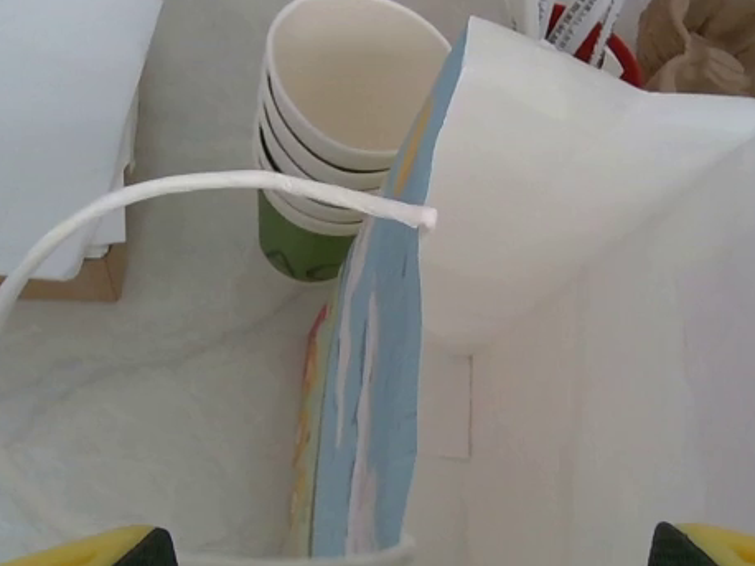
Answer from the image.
If the red cup at (623, 60) were nudged slightly to the right in the image, would the gap between it and the cream-white cup at (353, 60) in the photo shrink?
(A) no (B) yes
(A)
From the camera's view, which side of the cream-white cup at (353, 60) should you push, right or left, to slide it away from the red cup at (623, 60)?
(A) left (B) right
(B)
